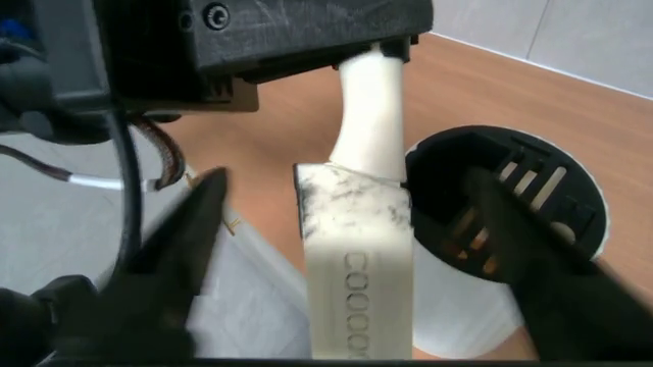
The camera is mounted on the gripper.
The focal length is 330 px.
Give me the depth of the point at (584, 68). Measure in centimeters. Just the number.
55.6
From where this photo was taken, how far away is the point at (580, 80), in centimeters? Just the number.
58.0
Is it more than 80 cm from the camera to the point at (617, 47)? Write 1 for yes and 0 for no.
0
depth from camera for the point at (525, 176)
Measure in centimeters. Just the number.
25.6
